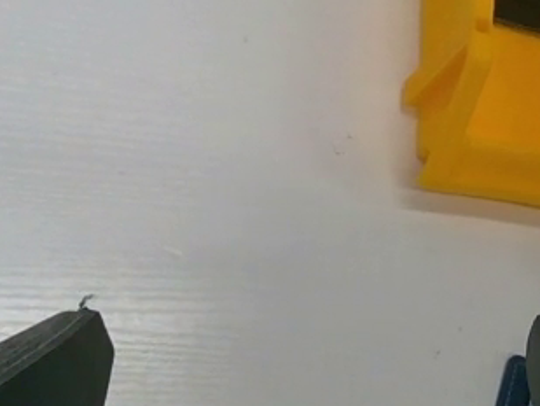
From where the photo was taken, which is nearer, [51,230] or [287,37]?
[51,230]

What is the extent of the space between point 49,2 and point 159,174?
93 millimetres

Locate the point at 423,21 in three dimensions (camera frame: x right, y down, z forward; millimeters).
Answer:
(81, -95, 398)

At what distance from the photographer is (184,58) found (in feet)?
1.195

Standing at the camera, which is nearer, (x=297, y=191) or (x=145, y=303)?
(x=145, y=303)

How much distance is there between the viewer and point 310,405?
0.328m

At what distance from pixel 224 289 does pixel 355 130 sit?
0.347 feet

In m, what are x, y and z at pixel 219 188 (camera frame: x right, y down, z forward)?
(-0.022, -0.006, 0.348)

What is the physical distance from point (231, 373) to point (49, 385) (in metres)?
0.207

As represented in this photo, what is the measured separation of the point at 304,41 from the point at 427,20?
0.217 feet

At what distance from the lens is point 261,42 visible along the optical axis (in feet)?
1.240

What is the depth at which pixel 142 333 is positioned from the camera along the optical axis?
0.319 metres

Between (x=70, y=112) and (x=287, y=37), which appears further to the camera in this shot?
(x=287, y=37)

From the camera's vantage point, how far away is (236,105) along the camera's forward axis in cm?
36.4

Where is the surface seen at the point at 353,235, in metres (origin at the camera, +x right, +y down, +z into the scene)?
(0.040, 0.016, 0.358)

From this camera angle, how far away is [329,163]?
36.7cm

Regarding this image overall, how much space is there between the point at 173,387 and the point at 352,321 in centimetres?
8.6

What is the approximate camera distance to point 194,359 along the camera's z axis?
12.65 inches

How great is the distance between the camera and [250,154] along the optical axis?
0.358 m

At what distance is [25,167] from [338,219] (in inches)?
5.50

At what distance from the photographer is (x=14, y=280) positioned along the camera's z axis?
31.3 centimetres
